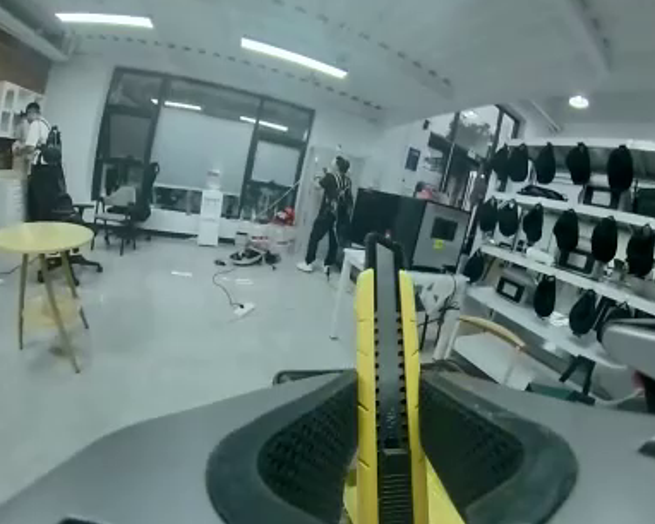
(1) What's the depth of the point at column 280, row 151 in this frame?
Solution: In camera coordinates, the point at column 280, row 151 has a depth of 4.42 m.
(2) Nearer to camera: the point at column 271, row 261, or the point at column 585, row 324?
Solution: From the camera's viewpoint, the closer of the point at column 271, row 261 and the point at column 585, row 324 is the point at column 585, row 324.
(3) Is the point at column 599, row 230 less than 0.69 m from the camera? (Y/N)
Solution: N
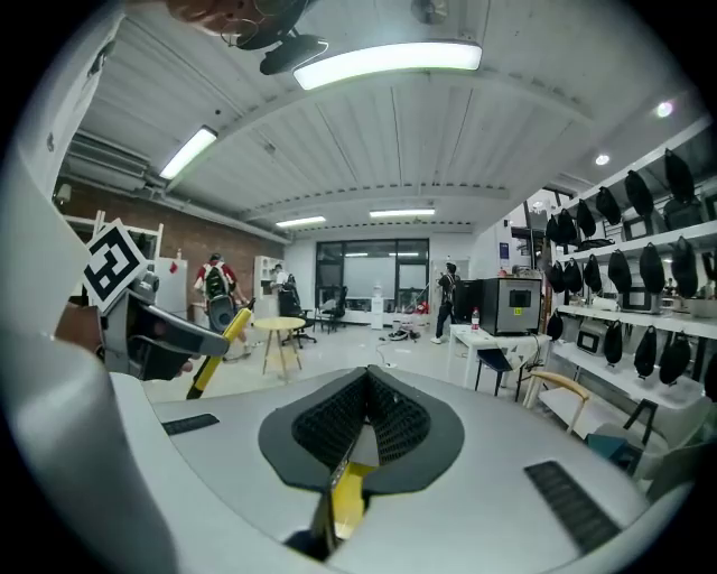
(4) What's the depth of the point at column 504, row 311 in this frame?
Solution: In camera coordinates, the point at column 504, row 311 has a depth of 1.11 m.
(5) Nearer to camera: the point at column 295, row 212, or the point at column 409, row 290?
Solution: From the camera's viewpoint, the closer of the point at column 295, row 212 and the point at column 409, row 290 is the point at column 295, row 212.
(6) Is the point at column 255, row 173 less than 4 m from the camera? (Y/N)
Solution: Y
